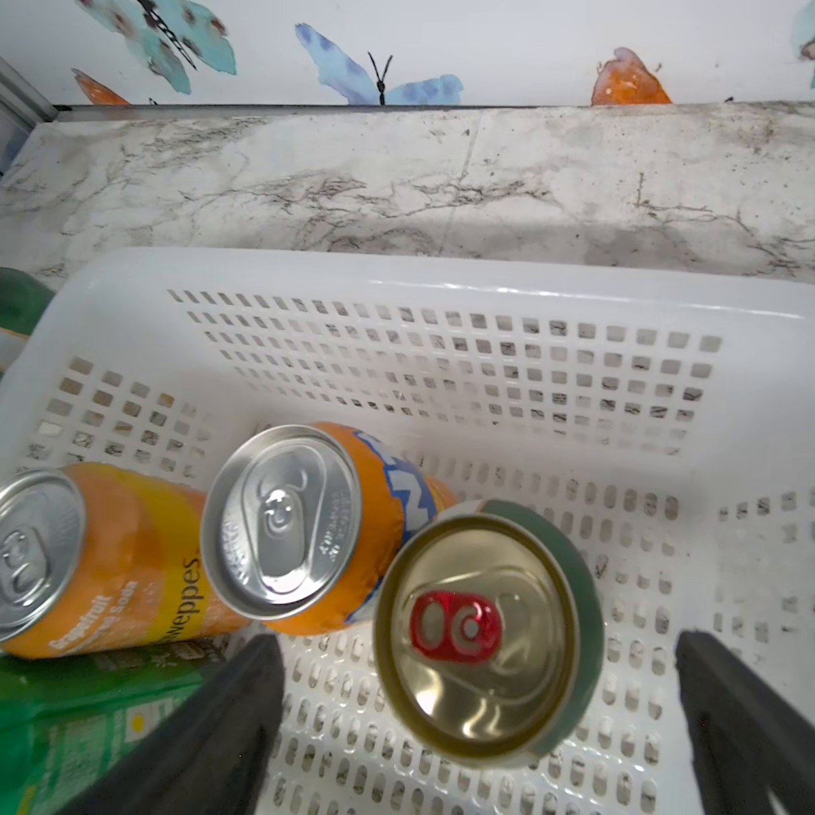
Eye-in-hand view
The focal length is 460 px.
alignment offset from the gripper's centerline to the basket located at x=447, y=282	Move 1 centimeter left and 5 centimeters up.
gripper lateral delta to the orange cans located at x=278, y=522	Left by 6 centimeters.
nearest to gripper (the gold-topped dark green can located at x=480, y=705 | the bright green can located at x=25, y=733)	The gold-topped dark green can.
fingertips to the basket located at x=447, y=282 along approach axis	11 centimeters.
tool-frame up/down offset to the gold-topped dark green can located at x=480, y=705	It's 2 centimeters down.
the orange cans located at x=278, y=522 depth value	14 centimeters.
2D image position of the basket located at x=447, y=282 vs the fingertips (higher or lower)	Higher.
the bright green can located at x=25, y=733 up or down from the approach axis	Move down.
